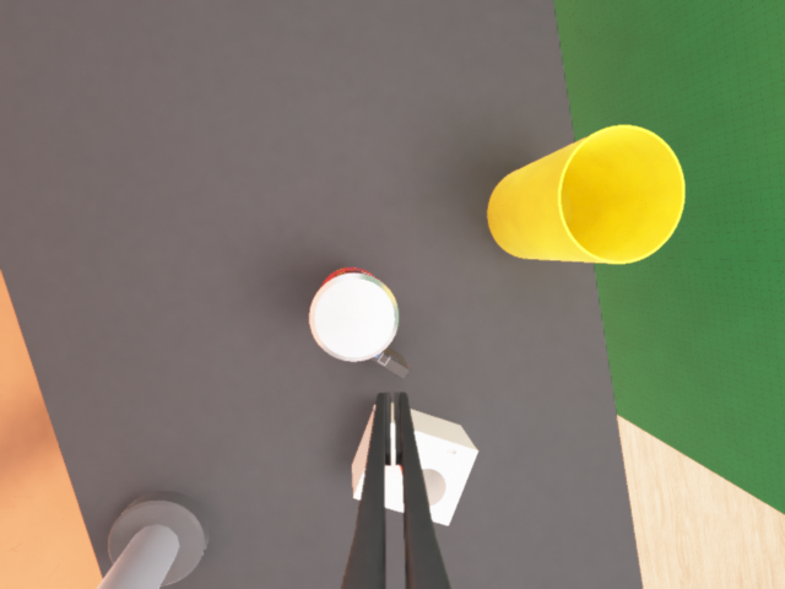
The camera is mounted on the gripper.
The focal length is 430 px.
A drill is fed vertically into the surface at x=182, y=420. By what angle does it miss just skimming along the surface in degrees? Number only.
90

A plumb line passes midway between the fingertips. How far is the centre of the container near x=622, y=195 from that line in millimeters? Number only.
199

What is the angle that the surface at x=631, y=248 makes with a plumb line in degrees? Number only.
0

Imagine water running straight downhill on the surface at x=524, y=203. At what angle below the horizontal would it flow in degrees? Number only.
90

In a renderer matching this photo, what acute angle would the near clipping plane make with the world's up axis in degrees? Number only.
81

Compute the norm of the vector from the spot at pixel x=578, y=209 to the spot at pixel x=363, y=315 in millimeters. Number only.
267

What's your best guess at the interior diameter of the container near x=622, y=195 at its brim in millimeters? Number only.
92

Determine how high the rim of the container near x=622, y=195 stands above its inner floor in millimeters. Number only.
146

